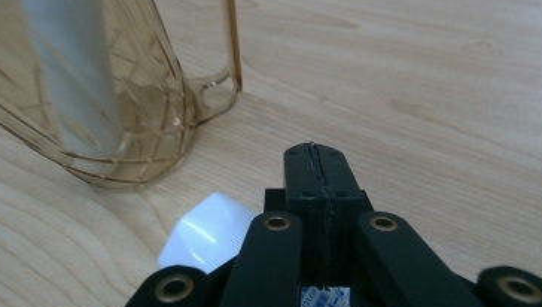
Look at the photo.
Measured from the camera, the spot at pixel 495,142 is 151 mm away.
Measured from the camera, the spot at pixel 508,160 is 146 mm away.
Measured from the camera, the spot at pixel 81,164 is 141 mm away.
